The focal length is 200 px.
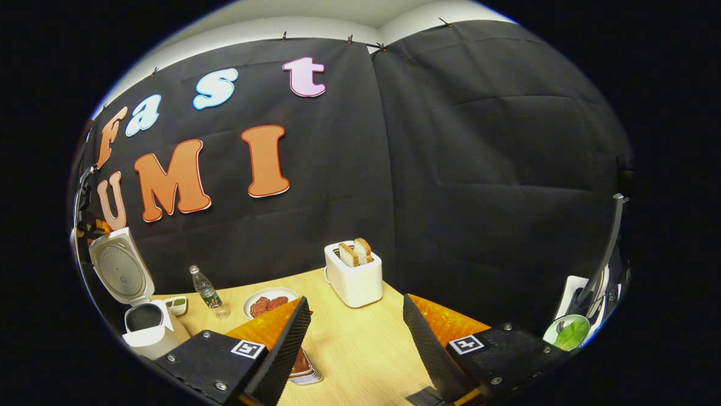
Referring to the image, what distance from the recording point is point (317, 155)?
729mm

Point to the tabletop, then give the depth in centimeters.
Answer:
(356, 348), 31.7 centimeters

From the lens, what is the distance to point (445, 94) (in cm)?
60.0

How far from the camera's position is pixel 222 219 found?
0.58 meters

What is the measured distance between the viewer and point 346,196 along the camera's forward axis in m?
0.81

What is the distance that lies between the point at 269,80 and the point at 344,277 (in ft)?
2.81

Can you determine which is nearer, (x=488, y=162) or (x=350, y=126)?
(x=488, y=162)

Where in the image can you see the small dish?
[177,304]

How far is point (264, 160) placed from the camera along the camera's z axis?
63.3cm

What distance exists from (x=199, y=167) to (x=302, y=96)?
510 millimetres

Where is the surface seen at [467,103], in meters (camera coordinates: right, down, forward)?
(0.400, -0.426, 0.547)

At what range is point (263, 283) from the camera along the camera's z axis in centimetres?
63.6

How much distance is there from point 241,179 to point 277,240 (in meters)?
0.31

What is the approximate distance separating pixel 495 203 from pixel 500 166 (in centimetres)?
14.4

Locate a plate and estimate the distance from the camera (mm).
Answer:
(248, 305), 470 mm

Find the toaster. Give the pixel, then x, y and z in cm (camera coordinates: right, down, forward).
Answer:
(353, 276), at (-1.5, 20.1, 44.0)

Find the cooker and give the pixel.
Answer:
(148,330)

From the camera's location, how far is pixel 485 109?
19.81 inches

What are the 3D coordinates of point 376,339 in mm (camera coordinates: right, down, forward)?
(41, 358, 343)

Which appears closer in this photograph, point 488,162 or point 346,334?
point 346,334

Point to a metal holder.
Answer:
(306, 372)

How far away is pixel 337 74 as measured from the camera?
70.0 cm

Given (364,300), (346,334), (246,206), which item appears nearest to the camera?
(346,334)
